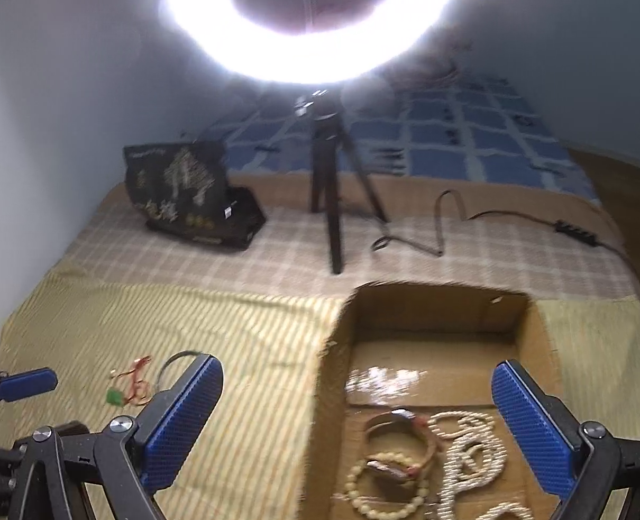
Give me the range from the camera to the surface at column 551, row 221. ~39.4 cm
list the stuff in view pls A lit ring light on a tripod, a black bag, a cable, a cardboard box with beaded jewelry and a brown band, some small items on a striped cloth, and blue-padded gripper fingers.
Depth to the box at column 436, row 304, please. ~27.4 cm
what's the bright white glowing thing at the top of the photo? a ring light
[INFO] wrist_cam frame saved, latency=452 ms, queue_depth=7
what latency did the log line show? The latency was 452 ms.
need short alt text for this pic Gripper view of jewelry on a bed
